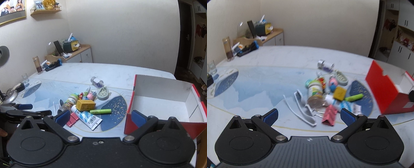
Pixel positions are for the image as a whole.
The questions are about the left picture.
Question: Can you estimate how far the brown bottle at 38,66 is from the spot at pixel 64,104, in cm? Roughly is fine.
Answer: Just about 66cm.

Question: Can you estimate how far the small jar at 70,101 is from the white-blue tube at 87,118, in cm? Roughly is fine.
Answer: Just about 11cm.

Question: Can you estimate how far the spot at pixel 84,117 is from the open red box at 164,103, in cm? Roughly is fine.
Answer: Just about 34cm.

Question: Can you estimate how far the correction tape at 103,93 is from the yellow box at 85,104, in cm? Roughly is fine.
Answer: Just about 12cm.

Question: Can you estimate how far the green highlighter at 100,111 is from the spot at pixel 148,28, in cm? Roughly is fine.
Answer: Just about 117cm.

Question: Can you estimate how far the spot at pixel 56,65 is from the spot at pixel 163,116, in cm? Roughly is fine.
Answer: Just about 93cm.

